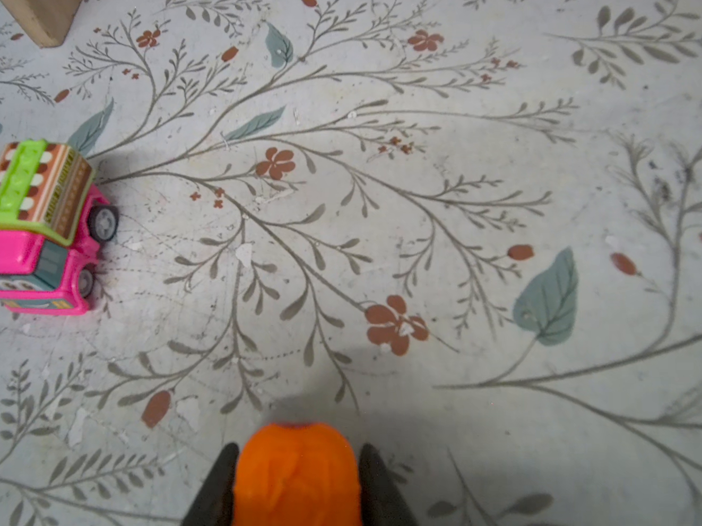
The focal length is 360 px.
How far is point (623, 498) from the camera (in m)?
0.092
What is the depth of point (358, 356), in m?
0.113
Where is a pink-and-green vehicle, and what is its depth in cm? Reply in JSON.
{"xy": [45, 221], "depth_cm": 10.9}
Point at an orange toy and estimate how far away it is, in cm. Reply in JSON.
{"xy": [296, 519], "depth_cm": 6.8}
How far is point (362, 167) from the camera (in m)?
0.141
